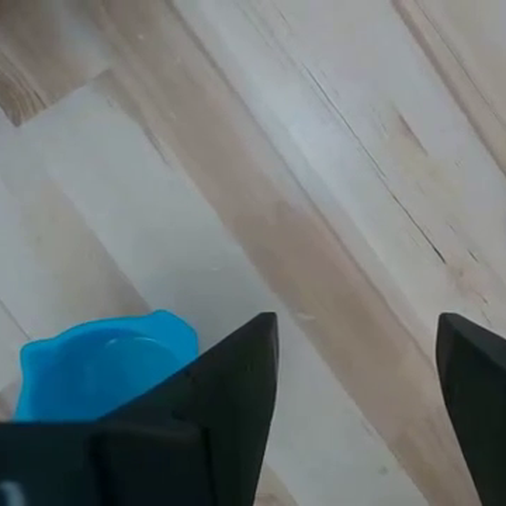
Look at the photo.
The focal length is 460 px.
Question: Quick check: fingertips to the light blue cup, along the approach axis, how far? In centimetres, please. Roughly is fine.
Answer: 3 centimeters.

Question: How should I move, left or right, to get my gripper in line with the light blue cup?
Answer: The light blue cup? left.

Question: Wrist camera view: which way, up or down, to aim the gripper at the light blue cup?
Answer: Shift down.

